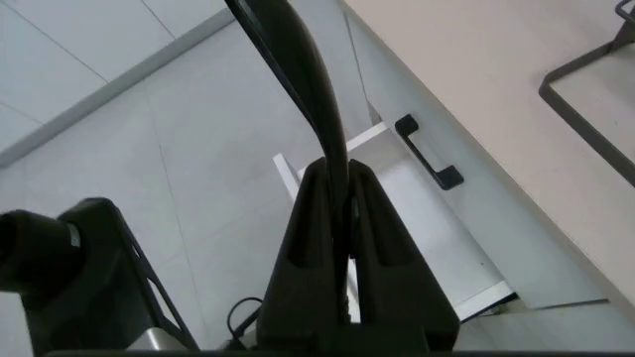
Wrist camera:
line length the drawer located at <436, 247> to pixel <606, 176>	42.1 cm
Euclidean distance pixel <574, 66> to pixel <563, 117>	3.6 cm
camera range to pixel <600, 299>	21.6 cm
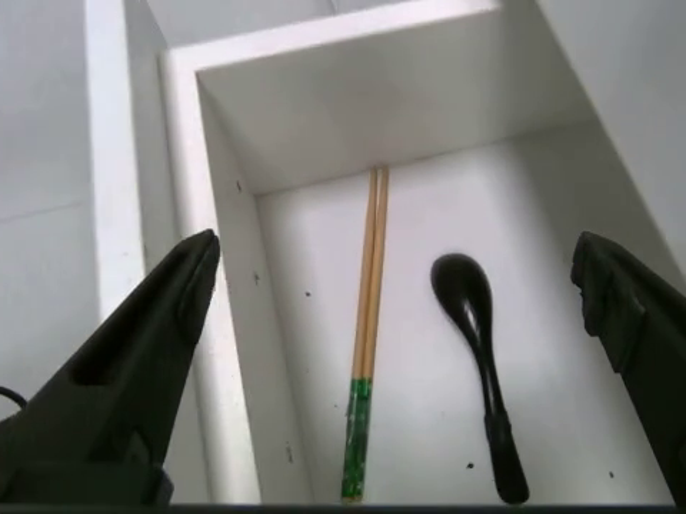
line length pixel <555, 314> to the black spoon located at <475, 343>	6.3 cm
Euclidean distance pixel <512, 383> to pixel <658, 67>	21.8 cm
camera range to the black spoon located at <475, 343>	30.4 cm
